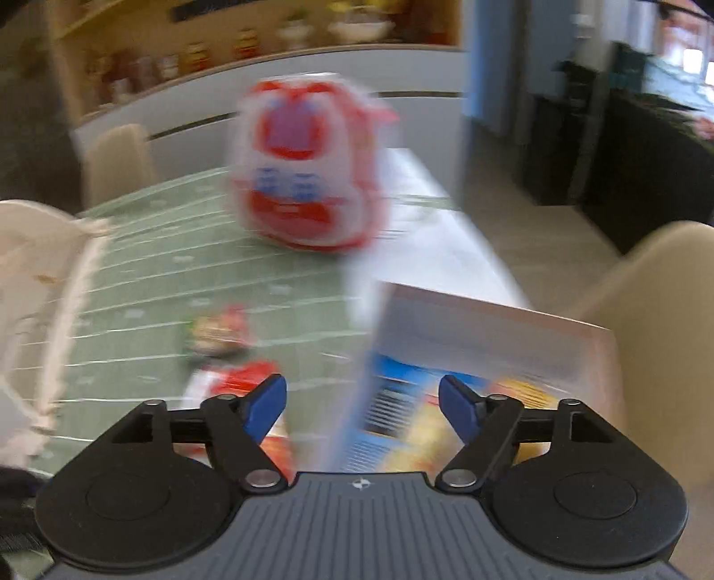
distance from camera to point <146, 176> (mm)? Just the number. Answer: 839
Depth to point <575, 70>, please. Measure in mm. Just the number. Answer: 1331
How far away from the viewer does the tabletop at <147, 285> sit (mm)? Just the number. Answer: 382
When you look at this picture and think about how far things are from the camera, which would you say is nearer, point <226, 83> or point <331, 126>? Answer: point <331, 126>
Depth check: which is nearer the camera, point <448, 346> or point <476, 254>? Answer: point <448, 346>
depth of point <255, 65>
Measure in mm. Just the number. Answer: 950
